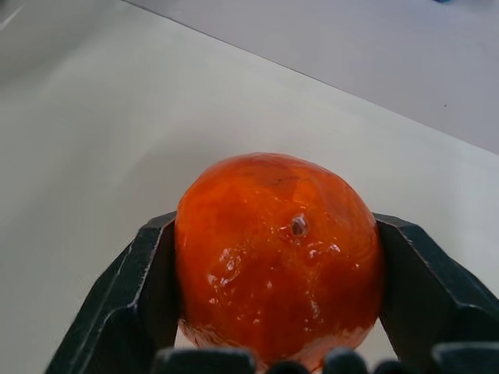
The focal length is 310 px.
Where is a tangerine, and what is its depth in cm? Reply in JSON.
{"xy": [277, 253], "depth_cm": 6.4}
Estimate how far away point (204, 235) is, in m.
0.069
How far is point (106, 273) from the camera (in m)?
0.063
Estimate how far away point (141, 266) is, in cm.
6.4
